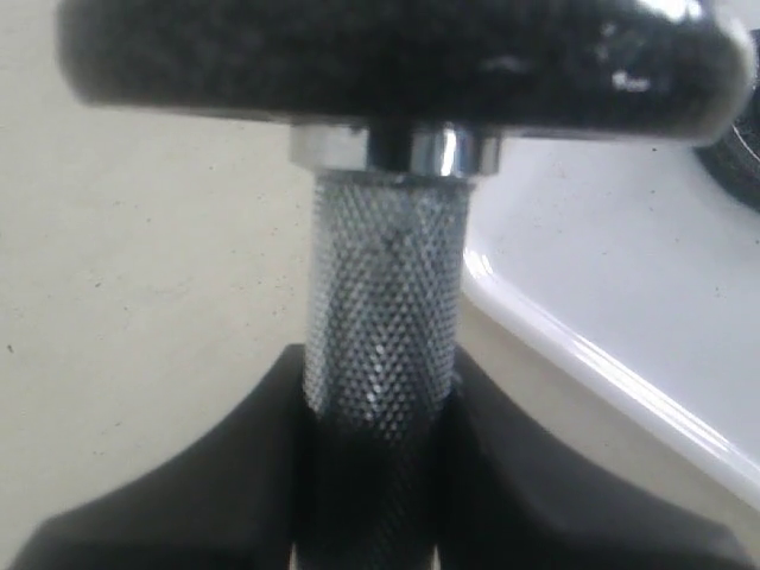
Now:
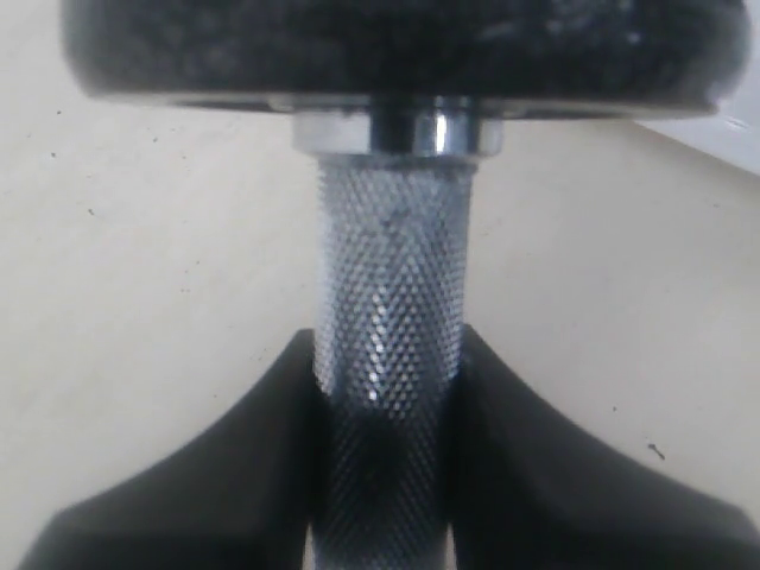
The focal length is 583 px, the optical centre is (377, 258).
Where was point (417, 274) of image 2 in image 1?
moved
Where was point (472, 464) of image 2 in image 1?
on the gripper
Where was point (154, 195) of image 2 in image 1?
[100, 326]
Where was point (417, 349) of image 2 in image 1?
moved
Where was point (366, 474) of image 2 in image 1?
moved
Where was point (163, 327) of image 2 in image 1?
[85, 475]
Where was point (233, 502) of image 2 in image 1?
on the gripper
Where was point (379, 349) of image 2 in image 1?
moved
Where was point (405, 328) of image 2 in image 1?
moved
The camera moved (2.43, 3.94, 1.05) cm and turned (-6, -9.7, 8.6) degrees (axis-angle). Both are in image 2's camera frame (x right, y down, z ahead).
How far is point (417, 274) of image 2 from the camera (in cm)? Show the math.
In image 1: it moved, so can't triangulate
Depth ≈ 9.0 cm
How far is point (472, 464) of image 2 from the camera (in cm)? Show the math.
In image 1: it moves with the camera, so can't triangulate
Depth ≈ 9.2 cm
